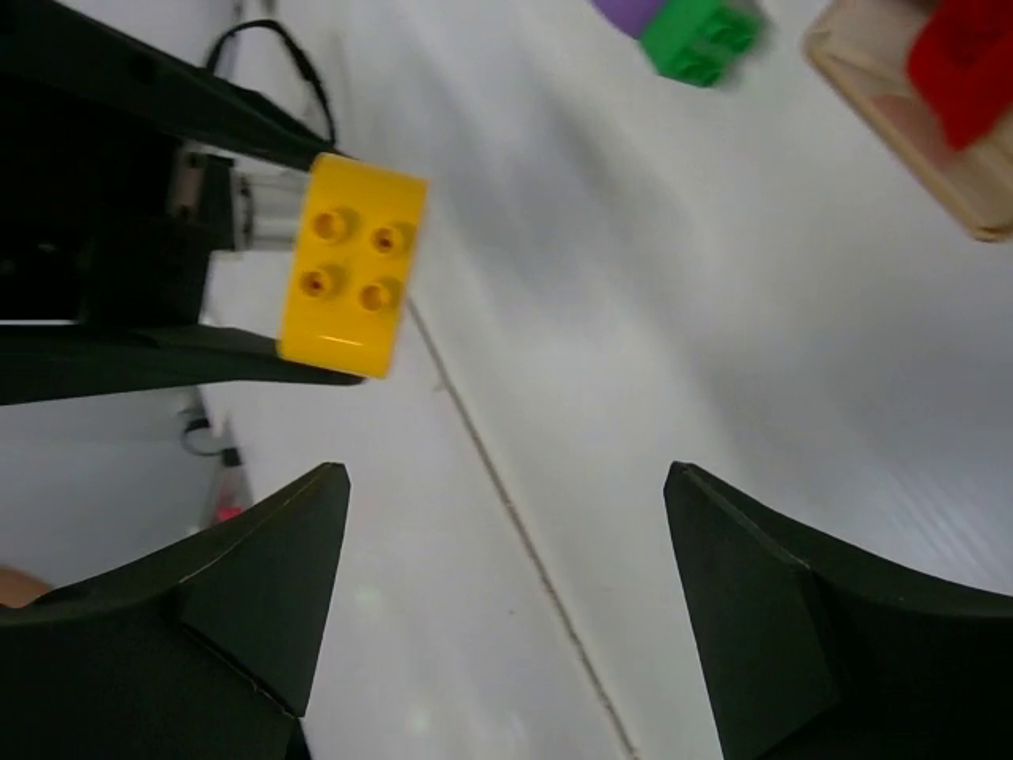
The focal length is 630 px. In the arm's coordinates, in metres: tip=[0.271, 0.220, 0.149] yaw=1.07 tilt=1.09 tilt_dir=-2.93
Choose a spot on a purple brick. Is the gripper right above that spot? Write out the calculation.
Purple brick: pixel (627, 22)
Going straight down, the gripper lands at: (824, 409)
Offset right in the picture ~ -0.055 m
Offset up in the picture ~ 0.151 m
Picture right, in the arm's axes = (cos(yaw), sin(yaw)) = (cos(1.07), sin(1.07)) = (0.480, 0.877)
Picture up, in the arm's axes = (-sin(yaw), cos(yaw)) = (-0.877, 0.480)
Move = offset right * picture right + offset up * picture up = -0.055 * (0.480, 0.877) + 0.151 * (-0.877, 0.480) = (-0.159, 0.024) m
Goal = tip + move = (0.271, 0.220) + (-0.159, 0.024) = (0.112, 0.244) m
Distance to move = sqrt((-0.159)**2 + 0.024**2) = 0.161 m
Lined up (within 0.02 m)? 0.161 >= 0.02, so no
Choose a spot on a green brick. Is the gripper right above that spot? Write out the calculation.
Green brick: pixel (694, 38)
Going straight down, the gripper lands at: (824, 409)
Offset right in the picture ~ -0.031 m
Offset up in the picture ~ 0.140 m
Picture right, in the arm's axes = (cos(yaw), sin(yaw)) = (cos(1.07), sin(1.07)) = (0.480, 0.877)
Picture up, in the arm's axes = (-sin(yaw), cos(yaw)) = (-0.877, 0.480)
Move = offset right * picture right + offset up * picture up = -0.031 * (0.480, 0.877) + 0.140 * (-0.877, 0.480) = (-0.138, 0.040) m
Goal = tip + move = (0.271, 0.220) + (-0.138, 0.040) = (0.133, 0.260) m
Distance to move = sqrt((-0.138)**2 + 0.040**2) = 0.144 m
Lined up (within 0.02 m)? 0.144 >= 0.02, so no
